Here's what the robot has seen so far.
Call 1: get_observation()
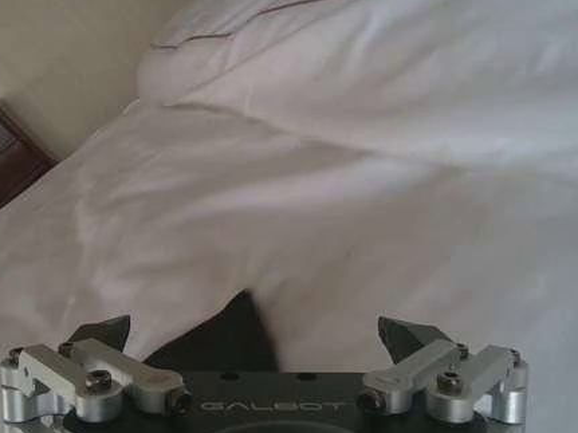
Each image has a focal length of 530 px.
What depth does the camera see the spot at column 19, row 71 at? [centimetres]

The distance from the camera to the spot at column 19, row 71 is 303.1 cm.

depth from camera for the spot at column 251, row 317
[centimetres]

The spot at column 251, row 317 has a depth from the camera of 34.6 cm.

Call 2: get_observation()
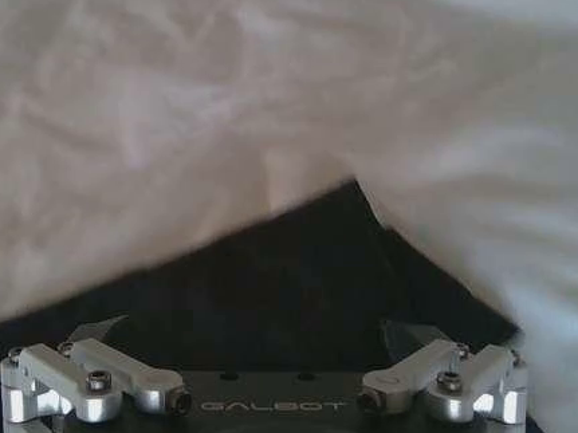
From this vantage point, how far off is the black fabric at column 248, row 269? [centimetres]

The black fabric at column 248, row 269 lies at roughly 27.0 cm from the camera.

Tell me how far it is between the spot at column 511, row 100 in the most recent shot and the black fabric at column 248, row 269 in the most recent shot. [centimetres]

The black fabric at column 248, row 269 in the most recent shot lies at a distance from the spot at column 511, row 100 in the most recent shot of about 19.3 cm.

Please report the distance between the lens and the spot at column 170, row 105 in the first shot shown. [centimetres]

From where the picture was taken, the spot at column 170, row 105 in the first shot shown is about 104.9 cm away.

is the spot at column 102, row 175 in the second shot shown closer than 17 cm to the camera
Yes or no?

No

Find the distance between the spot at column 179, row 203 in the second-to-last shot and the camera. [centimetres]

The estimated depth of the spot at column 179, row 203 in the second-to-last shot from the camera is 58.2 cm.

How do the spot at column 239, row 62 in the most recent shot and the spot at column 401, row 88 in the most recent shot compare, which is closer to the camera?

Of the spot at column 239, row 62 in the most recent shot and the spot at column 401, row 88 in the most recent shot, the shallower in depth is the spot at column 401, row 88 in the most recent shot.

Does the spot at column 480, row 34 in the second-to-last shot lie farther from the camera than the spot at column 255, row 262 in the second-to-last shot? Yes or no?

No

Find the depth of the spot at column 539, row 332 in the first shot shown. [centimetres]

The distance from the camera to the spot at column 539, row 332 in the first shot shown comes out to 23.7 cm.

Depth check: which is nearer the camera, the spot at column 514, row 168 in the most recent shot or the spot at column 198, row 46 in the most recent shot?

Between the spot at column 514, row 168 in the most recent shot and the spot at column 198, row 46 in the most recent shot, the one that comes first in depth is the spot at column 514, row 168 in the most recent shot.

